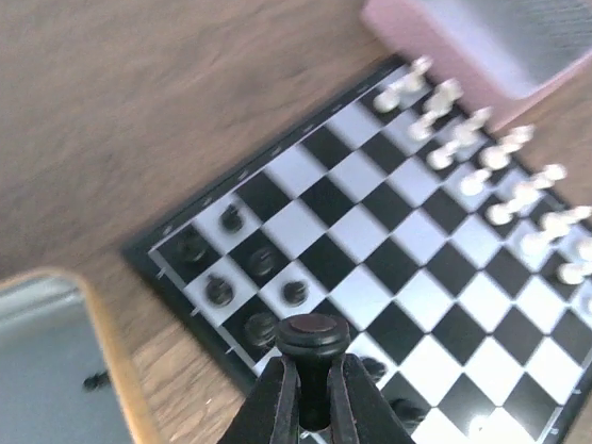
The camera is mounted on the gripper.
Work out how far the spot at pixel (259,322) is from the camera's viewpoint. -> 24.6 cm.
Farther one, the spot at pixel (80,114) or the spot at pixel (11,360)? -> The spot at pixel (80,114).
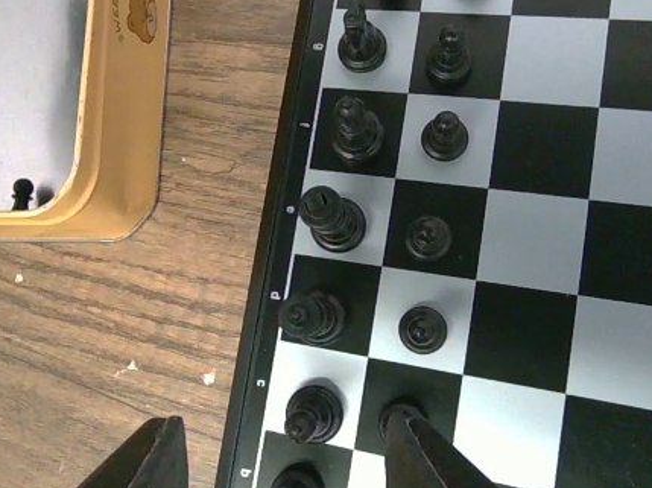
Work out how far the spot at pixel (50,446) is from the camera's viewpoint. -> 23.9 cm.
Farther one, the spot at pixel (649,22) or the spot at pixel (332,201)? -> The spot at pixel (649,22).
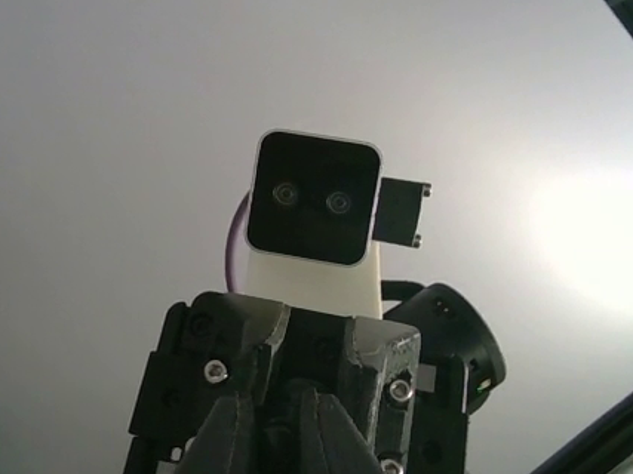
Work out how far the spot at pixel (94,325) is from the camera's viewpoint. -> 69.7 cm.
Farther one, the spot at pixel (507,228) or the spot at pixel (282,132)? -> The spot at pixel (507,228).
